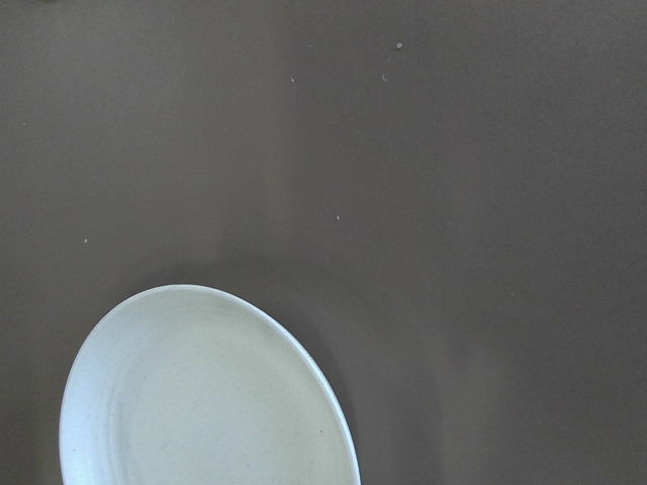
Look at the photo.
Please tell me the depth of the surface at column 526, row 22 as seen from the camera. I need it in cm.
Approx. 21.2 cm

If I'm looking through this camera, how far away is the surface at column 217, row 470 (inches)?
Approx. 10.8 in

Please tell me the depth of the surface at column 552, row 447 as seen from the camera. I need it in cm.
Approx. 20.7 cm

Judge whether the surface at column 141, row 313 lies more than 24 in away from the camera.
No

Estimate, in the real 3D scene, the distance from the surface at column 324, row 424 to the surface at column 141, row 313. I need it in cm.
Approx. 12.4 cm

